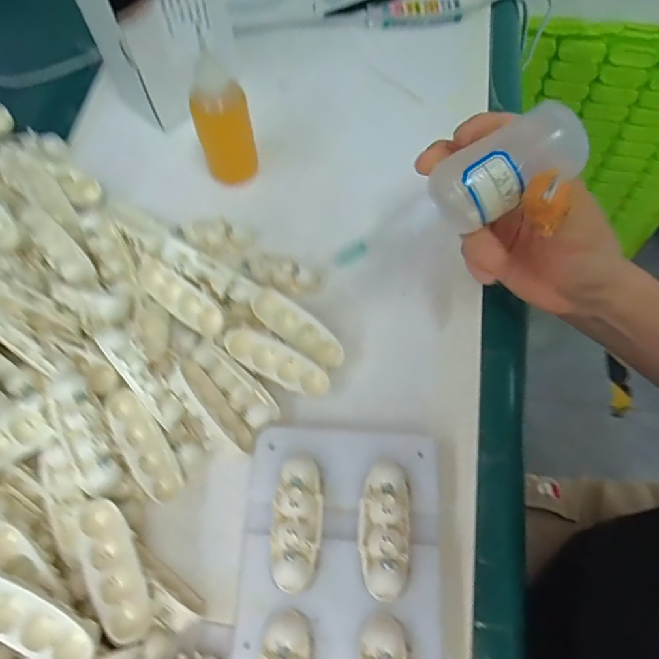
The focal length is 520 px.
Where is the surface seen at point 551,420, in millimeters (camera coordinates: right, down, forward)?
(482, 198, 1122)

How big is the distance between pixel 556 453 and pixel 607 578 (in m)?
0.80

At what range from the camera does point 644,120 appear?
0.88 m

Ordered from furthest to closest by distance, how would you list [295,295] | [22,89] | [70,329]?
[22,89] → [295,295] → [70,329]

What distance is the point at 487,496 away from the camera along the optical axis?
0.30 m

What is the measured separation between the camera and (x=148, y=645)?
250 mm

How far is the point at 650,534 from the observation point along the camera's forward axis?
0.38 meters

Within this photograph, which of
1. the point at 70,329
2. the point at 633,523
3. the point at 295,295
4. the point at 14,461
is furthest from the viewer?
the point at 633,523

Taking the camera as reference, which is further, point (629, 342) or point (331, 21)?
point (331, 21)

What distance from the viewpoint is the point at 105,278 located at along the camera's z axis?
12.96 inches

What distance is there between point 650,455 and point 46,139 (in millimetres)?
1173

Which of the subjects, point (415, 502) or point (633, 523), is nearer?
point (415, 502)

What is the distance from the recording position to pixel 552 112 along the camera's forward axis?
9.61 inches

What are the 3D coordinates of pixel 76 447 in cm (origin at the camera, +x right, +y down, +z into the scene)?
(-12.5, 5.8, 25.5)

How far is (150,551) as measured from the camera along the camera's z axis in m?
0.28

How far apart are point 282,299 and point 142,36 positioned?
205mm

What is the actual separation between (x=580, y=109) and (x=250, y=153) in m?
0.76

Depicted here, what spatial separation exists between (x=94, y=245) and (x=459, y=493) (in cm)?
26.9

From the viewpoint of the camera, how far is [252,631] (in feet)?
0.81

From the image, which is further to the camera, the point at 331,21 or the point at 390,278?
the point at 331,21

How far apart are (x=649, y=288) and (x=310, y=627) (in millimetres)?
268

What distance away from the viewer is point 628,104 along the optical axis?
861 mm

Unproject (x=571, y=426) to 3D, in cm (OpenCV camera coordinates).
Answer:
(52.2, 20.9, 111.3)
